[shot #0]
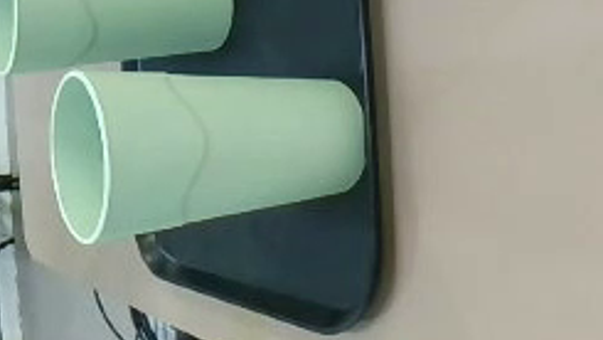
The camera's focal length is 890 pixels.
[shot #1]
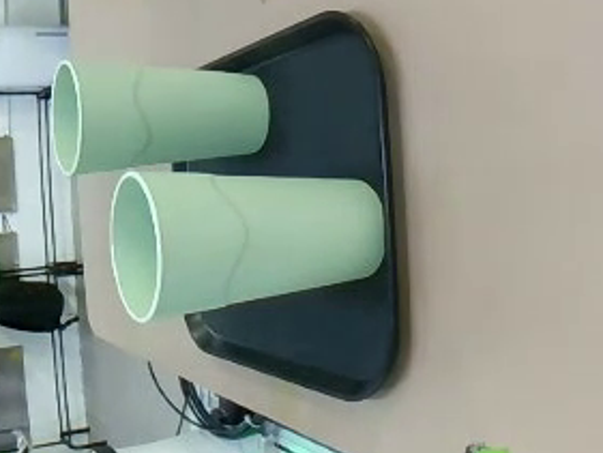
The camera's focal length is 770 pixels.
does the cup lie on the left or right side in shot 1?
left
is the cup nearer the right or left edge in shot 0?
left
